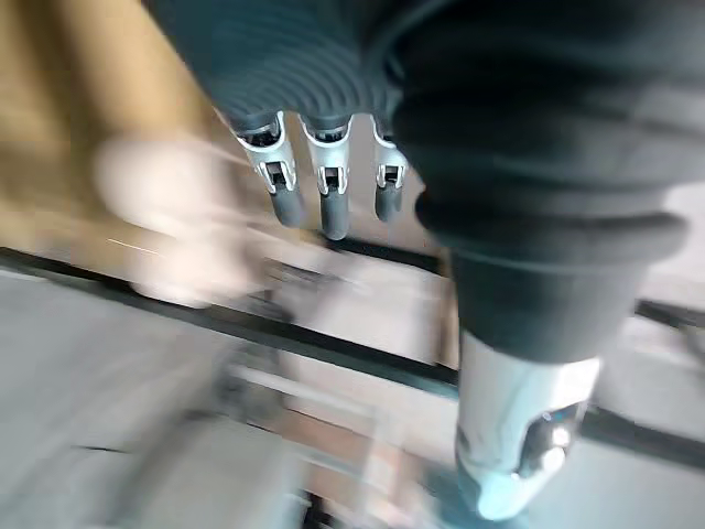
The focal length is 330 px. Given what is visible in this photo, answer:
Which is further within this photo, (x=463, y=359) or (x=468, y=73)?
(x=463, y=359)

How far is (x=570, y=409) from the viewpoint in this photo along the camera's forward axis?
0.062 metres

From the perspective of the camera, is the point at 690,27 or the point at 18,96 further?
the point at 18,96

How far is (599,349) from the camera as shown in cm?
5.7

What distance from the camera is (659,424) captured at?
1.045ft

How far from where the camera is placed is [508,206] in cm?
5.1

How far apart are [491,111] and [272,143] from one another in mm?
108

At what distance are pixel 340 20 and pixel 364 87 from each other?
0.054 ft

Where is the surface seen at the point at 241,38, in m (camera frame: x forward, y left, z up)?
(0.062, 0.022, 0.043)

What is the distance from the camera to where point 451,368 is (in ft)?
1.176

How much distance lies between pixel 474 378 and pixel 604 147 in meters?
0.045

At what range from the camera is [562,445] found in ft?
0.207

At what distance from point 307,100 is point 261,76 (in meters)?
0.011

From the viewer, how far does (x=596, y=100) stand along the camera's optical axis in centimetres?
4.3

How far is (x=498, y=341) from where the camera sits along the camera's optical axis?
0.059m

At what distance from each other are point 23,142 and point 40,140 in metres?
0.016

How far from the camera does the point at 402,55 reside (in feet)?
0.175

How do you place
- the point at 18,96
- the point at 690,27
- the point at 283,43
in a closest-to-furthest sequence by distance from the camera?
the point at 690,27, the point at 283,43, the point at 18,96

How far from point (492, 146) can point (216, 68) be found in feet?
0.197

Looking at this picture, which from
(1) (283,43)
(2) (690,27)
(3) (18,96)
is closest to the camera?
(2) (690,27)

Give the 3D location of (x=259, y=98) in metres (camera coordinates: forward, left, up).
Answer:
(0.079, 0.024, 0.041)

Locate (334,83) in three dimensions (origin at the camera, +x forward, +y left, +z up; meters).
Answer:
(0.071, 0.006, 0.040)

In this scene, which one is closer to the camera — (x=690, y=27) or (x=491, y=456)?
(x=690, y=27)
